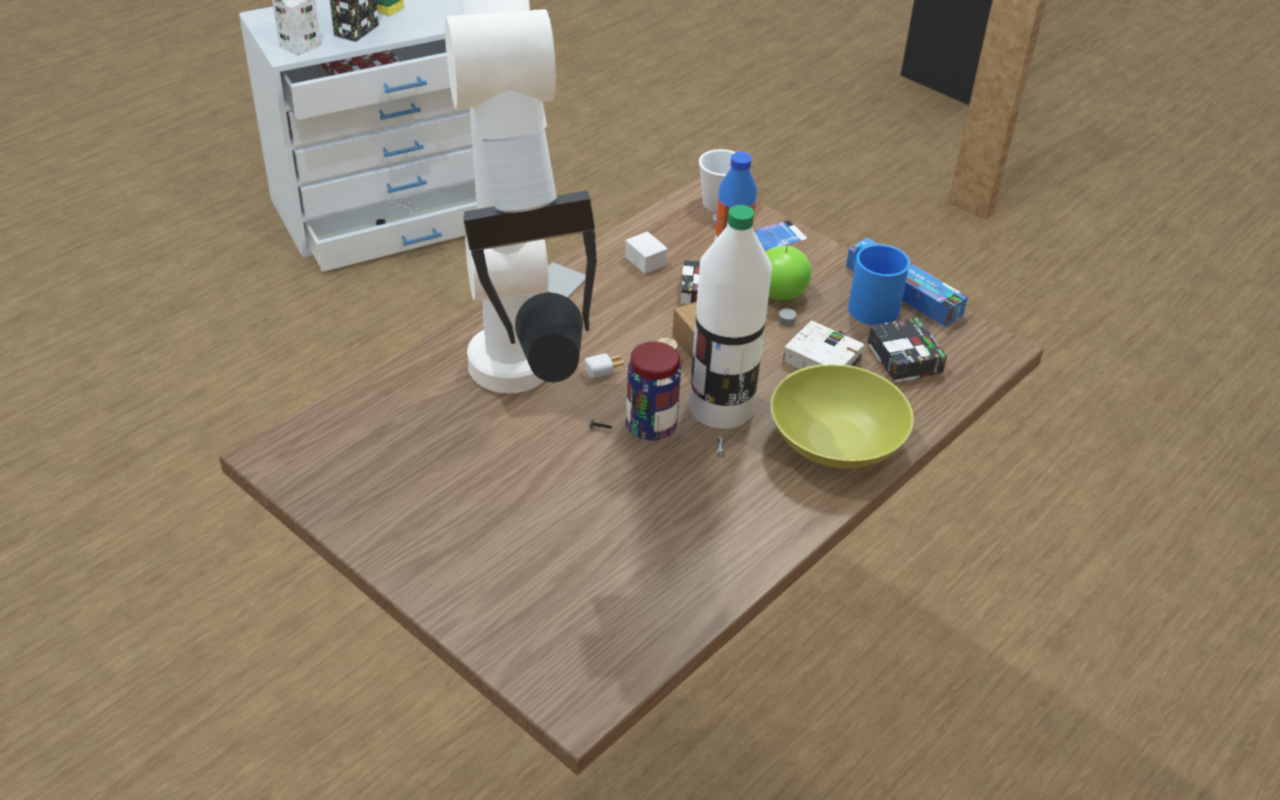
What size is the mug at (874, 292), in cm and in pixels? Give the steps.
True size ≈ 11.8 cm
Endpoints: (868, 324), (884, 245)
Size in pixels = √((884 − 868)² + (324 − 245)²) = 81 px
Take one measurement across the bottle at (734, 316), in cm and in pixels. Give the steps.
True size ≈ 8.5 cm
Endpoints: (696, 313), (765, 320)
Size in pixels = √((765 − 696)² + (320 − 313)²) = 69 px
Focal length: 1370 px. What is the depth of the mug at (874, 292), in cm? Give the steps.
Depth = focal length × true size / size in pixels = 1370 × 11.8 / 81 = 199.6 cm
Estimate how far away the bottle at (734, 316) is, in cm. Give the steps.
Depth = focal length × true size / size in pixels = 1370 × 8.5 / 69 = 168.8 cm
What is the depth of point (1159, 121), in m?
4.289
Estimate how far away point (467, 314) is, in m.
1.955
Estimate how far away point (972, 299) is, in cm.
357.1
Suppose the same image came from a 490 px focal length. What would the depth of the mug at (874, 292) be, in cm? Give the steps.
Depth = focal length × true size / size in pixels = 490 × 11.8 / 81 = 71.4 cm
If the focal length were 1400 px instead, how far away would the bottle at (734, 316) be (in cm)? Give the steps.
Depth = focal length × true size / size in pixels = 1400 × 8.5 / 69 = 172.5 cm
